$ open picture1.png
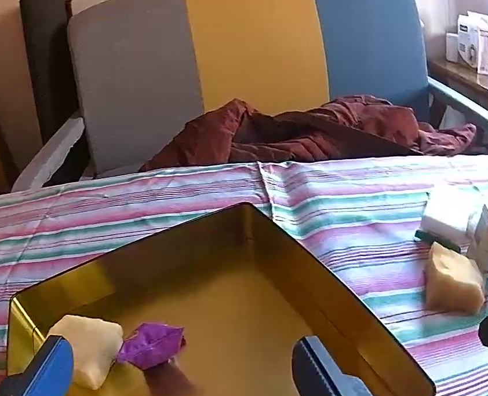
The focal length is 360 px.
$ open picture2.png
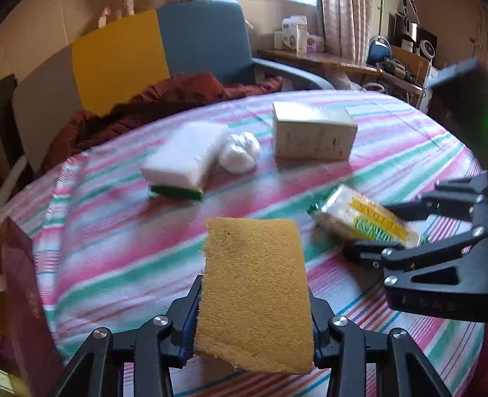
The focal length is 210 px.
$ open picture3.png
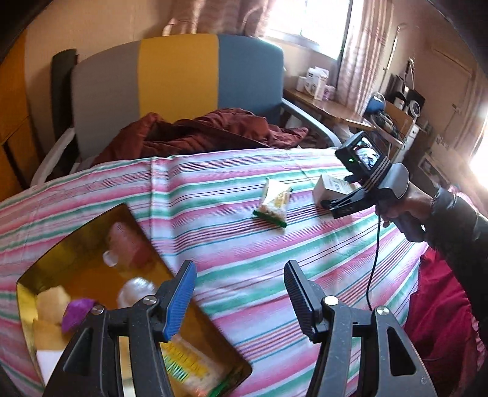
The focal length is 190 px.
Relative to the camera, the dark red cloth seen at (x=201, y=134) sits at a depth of 0.50 meters.
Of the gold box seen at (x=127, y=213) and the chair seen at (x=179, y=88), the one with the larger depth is the chair.
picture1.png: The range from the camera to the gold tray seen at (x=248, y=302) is 0.33 meters.
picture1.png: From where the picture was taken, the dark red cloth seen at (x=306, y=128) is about 0.68 meters away.
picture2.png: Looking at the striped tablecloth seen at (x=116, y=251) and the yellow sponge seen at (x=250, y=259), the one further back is the striped tablecloth.
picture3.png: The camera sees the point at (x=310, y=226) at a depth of 0.33 meters.
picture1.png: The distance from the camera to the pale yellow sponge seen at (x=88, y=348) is 0.25 meters.
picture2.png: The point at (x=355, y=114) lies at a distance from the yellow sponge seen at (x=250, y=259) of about 0.38 meters.
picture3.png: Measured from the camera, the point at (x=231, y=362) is 0.17 meters away.
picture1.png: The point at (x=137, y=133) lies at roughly 1.04 meters from the camera.
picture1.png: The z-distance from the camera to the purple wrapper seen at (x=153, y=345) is 0.25 meters.
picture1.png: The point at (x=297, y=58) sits 0.99 meters from the camera.
